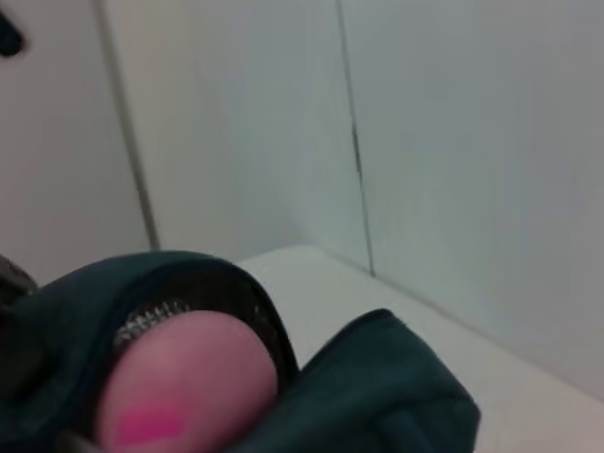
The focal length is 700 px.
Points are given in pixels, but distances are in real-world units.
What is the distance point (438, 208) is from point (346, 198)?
5.87 inches

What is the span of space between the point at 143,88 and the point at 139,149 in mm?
183

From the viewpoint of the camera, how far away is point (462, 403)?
24.2cm

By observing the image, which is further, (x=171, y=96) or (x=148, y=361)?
(x=171, y=96)

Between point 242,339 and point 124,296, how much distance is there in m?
0.048

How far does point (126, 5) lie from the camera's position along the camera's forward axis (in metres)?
1.206

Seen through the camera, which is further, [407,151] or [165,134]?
[165,134]

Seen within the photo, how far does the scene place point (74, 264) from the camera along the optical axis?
149.5 cm

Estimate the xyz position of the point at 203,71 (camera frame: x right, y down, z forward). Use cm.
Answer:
(-13.3, -21.1, 95.9)

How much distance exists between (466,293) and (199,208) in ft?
2.223

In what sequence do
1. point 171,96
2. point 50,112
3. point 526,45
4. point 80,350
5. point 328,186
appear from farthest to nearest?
1. point 50,112
2. point 171,96
3. point 328,186
4. point 526,45
5. point 80,350

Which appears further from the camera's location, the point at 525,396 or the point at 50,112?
the point at 50,112

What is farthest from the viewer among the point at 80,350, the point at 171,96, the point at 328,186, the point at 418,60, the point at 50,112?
the point at 50,112

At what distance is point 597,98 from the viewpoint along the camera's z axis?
1.330 ft

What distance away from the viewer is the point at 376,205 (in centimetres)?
66.2

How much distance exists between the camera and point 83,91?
1.395 m

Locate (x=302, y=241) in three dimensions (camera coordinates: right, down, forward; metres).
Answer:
(0.001, 0.017, 0.837)

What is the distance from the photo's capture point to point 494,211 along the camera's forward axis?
1.691ft

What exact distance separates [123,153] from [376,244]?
2.970 ft

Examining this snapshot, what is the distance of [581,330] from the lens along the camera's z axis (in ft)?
1.562

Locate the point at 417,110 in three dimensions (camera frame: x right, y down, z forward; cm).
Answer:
(9.3, -9.3, 56.0)

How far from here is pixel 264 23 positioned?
0.750 m

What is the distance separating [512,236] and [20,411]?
1.205 ft
